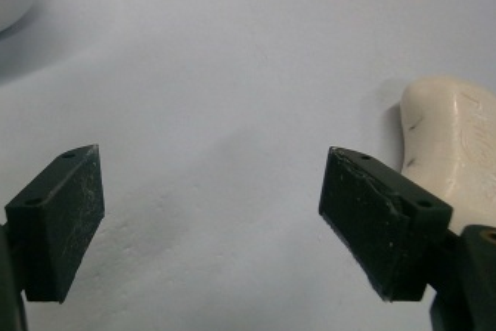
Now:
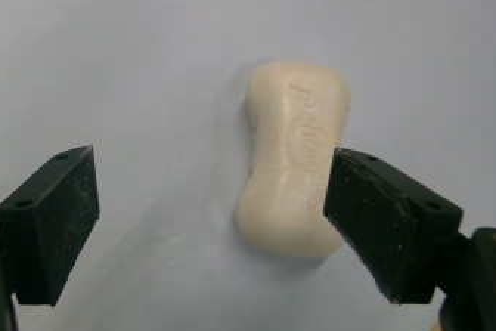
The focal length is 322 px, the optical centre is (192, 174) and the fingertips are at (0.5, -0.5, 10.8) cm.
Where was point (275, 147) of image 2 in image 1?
[446, 140]
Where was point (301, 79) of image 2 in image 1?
[469, 89]
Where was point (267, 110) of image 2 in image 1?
[436, 109]
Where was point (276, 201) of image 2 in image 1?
[454, 186]
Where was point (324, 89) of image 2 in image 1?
[490, 102]
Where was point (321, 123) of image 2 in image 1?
[489, 129]
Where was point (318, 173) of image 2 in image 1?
[490, 169]
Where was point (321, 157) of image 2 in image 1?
[492, 156]
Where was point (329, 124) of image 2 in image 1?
out of view
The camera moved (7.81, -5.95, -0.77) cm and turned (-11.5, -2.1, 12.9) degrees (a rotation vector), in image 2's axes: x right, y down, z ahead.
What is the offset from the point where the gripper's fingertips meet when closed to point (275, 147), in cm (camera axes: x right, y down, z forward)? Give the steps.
Same point in image 1: (446, 140)
Lens distortion: small
With the camera's turn undone = (446, 140) rotated by (11.5, 2.1, -12.9) degrees = (460, 7)
Shift in x = 460 - 275 = 185 px
Pixels from centre = 460 - 192 = 268 px
Depth = (focal length * move right - pixels from centre * move ahead) / shift = (322 * 7.81 - 268 * (-0.77)) / 185 = (2514.82 - (-206.36)) / 185 = 2721.18 / 185 = 14.7 cm
Right of the camera = (x - centre x) * depth / focal length = (275 - 192) * 14.7 / 322 = 3.8 cm
Down from the camera = (y - centre y) * depth / focal length = (147 - 174) * 14.7 / 322 = -1.2 cm
From the fingertips = (right, down, depth) - fingertips = (3.8, -1.2, 14.7) - (0.5, -0.5, 10.8) = (3.3, -0.7, 3.9) cm
Between the fingers? no
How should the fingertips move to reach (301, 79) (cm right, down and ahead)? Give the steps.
Same point in image 1: (469, 89)
Lens distortion: small
With the camera's turn undone = (469, 89) rotated by (11.5, 2.1, -12.9) degrees = (483, -61)
Shift in x = 483 - 301 = 182 px
Pixels from centre = 483 - 192 = 291 px
Depth = (focal length * move right - pixels from centre * move ahead) / shift = (322 * 7.81 - 291 * (-0.77)) / 182 = (2514.82 - (-224.07)) / 182 = 2738.89 / 182 = 15.0 cm
Right of the camera = (x - centre x) * depth / focal length = (301 - 192) * 15.0 / 322 = 5.1 cm
Down from the camera = (y - centre y) * depth / focal length = (79 - 174) * 15.0 / 322 = -4.4 cm
From the fingertips = (right, down, depth) - fingertips = (5.1, -4.4, 15.0) - (0.5, -0.5, 10.8) = (4.6, -3.9, 4.2) cm
Between the fingers? no
